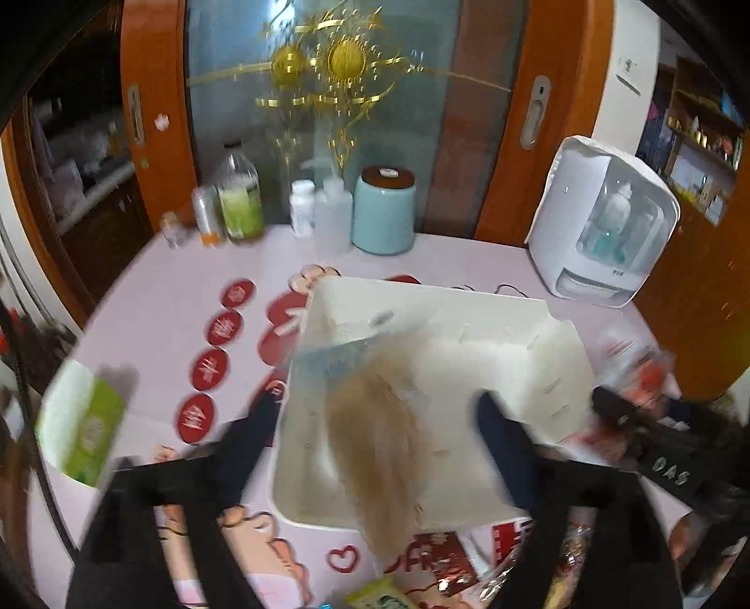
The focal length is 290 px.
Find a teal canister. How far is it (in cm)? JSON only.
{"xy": [386, 191], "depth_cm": 40.6}
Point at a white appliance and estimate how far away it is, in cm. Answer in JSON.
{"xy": [605, 219], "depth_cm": 34.9}
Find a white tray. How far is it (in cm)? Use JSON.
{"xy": [506, 345], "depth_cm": 37.0}
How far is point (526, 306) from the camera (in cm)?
32.3
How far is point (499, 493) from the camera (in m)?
0.24
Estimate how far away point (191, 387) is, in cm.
29.4
